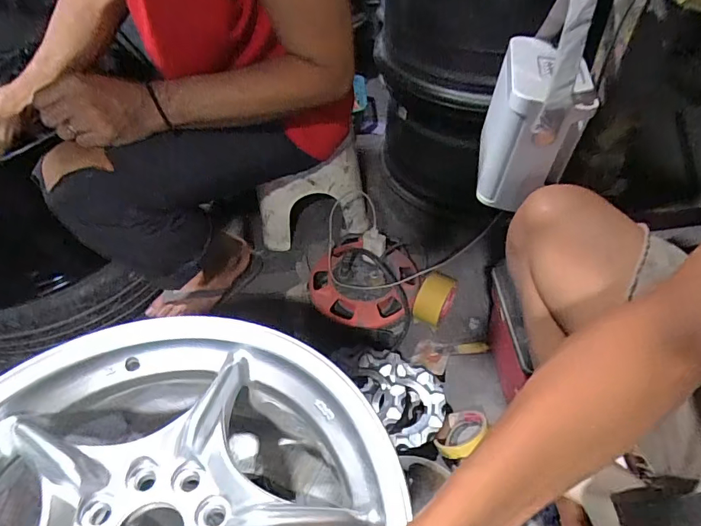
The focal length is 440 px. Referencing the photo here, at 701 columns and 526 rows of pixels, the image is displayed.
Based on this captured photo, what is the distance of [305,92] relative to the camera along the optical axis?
1.827ft

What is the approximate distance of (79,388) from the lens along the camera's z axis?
0.442 meters

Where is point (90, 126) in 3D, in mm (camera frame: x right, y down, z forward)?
(-294, -154, 500)

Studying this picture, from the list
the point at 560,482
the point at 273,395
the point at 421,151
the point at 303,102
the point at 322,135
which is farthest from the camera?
the point at 421,151

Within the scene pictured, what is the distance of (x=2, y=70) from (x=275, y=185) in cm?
55.1

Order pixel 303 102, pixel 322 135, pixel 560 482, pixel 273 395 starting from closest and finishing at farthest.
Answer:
pixel 560 482 < pixel 273 395 < pixel 303 102 < pixel 322 135

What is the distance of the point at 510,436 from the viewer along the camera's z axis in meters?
0.294

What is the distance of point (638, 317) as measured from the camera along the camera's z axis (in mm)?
309

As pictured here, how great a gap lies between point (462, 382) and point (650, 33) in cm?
54.3

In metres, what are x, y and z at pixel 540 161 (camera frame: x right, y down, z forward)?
(0.230, -0.123, 0.536)

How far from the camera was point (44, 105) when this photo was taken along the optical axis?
19.21 inches

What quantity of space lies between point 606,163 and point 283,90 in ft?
1.446

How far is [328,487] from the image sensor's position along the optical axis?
496 millimetres

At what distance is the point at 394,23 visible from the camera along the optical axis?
2.544 ft

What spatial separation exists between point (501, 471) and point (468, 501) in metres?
0.029

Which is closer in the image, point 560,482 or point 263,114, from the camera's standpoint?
point 560,482

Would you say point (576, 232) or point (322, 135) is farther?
point (322, 135)

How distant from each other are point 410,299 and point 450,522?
0.531 metres

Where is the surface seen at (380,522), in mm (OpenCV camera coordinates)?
(26, 218, 373)

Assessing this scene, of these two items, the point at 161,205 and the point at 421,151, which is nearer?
the point at 161,205

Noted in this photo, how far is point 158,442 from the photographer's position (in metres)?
0.399

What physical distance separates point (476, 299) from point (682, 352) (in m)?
0.612

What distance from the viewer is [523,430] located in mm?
294
